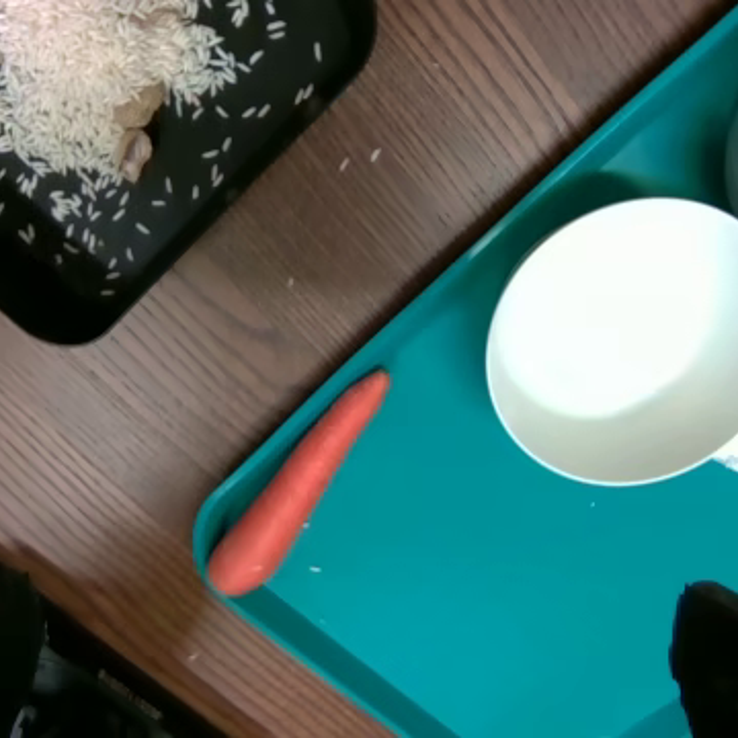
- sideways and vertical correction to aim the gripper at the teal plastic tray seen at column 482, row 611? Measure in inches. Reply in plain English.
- 3 inches to the right and 8 inches down, roughly.
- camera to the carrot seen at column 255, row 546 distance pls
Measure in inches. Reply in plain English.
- That's 12 inches.
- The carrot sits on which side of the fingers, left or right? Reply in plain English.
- Easy: left.
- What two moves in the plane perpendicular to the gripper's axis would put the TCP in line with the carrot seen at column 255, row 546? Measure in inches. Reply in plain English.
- In the end effector's frame, pointing the fingers straight at the carrot seen at column 255, row 546 calls for a shift of 2 inches to the left and 6 inches down.
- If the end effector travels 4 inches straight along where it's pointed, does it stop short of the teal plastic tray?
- Yep
